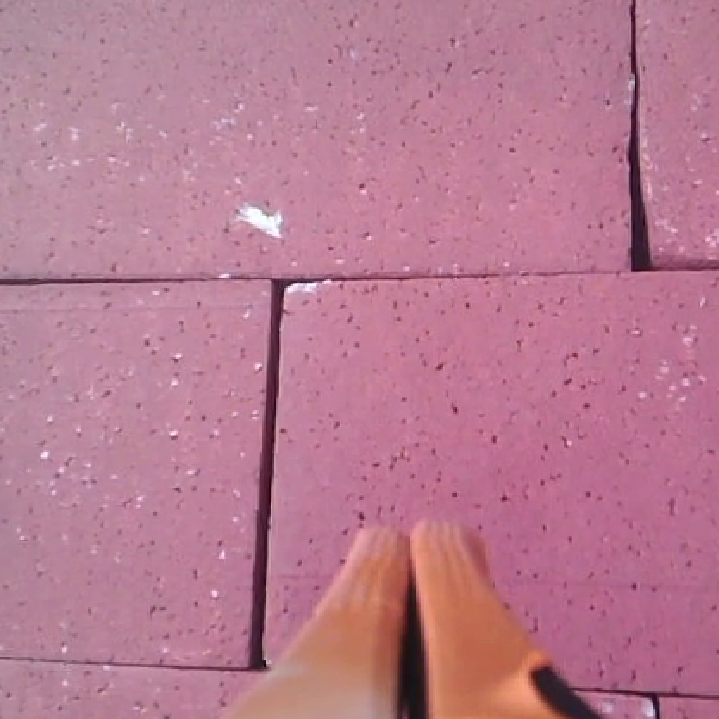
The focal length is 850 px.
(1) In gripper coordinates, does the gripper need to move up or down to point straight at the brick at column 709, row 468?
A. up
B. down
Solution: B.
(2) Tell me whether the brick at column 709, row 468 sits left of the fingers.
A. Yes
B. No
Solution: B.
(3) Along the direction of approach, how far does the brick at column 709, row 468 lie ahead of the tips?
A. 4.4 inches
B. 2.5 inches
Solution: A.
